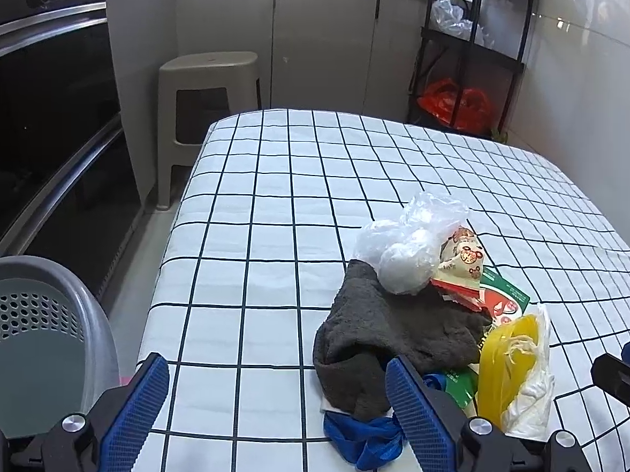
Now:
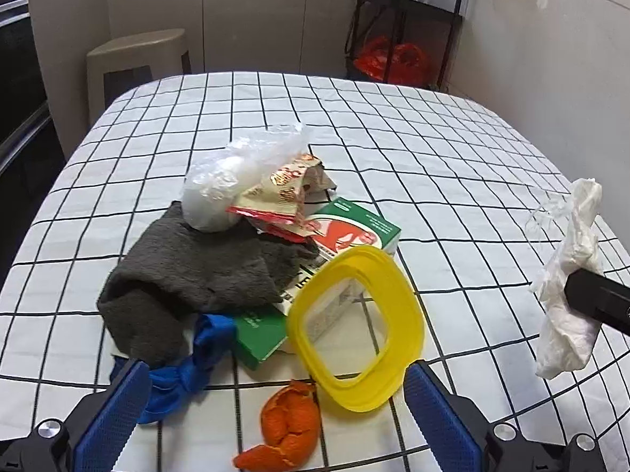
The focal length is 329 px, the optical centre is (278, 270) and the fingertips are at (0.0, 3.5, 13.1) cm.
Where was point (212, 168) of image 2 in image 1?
[410, 240]
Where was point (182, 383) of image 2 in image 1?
[402, 433]
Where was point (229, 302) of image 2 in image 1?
[444, 363]
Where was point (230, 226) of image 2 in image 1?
[418, 291]
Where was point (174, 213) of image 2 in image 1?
[361, 273]
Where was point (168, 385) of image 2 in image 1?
[391, 435]
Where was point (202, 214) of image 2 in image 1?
[403, 282]
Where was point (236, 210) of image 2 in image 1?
[433, 281]
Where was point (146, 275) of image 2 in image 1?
[381, 341]
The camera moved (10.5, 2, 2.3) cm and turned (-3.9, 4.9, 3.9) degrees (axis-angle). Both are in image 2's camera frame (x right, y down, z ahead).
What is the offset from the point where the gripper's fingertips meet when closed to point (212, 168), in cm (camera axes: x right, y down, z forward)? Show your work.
In image 1: (410, 240)
Lens distortion: too large to triangulate
Depth ≈ 18.5 cm
Right of the camera ≈ -3.9 cm
Down from the camera ≈ -6.0 cm
From the fingertips = (right, down, depth) - fingertips = (-3.9, -6.0, 18.5) - (0.0, 3.5, 13.1) = (-3.9, -9.5, 5.4) cm
Between the fingers? no
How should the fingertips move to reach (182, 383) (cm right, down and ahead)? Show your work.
In image 1: (402, 433)
Lens distortion: too large to triangulate
Depth ≈ 14.2 cm
Right of the camera ≈ -4.4 cm
Down from the camera ≈ 5.3 cm
From the fingertips = (right, down, depth) - fingertips = (-4.4, 5.3, 14.2) - (0.0, 3.5, 13.1) = (-4.4, 1.8, 1.1) cm
Between the fingers? no
